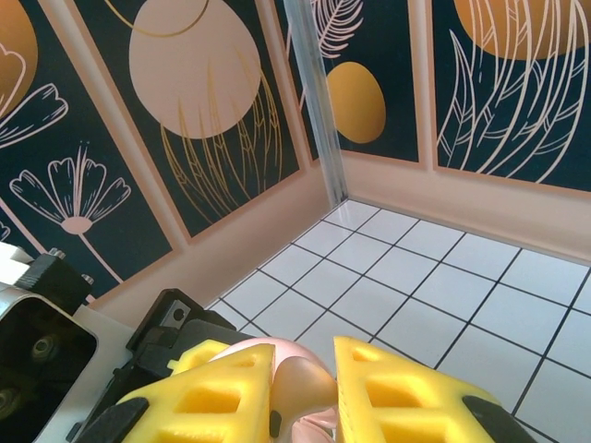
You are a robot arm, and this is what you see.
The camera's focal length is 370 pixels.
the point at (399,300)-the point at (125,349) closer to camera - The point at (125,349).
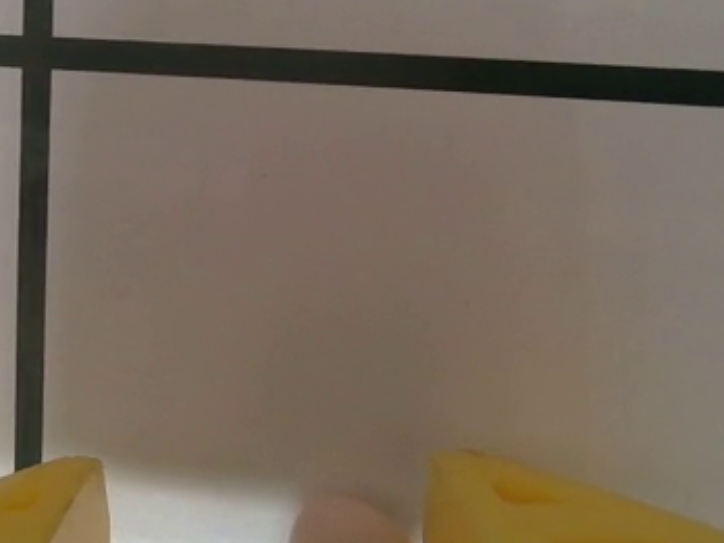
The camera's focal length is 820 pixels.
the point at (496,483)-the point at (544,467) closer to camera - The point at (496,483).
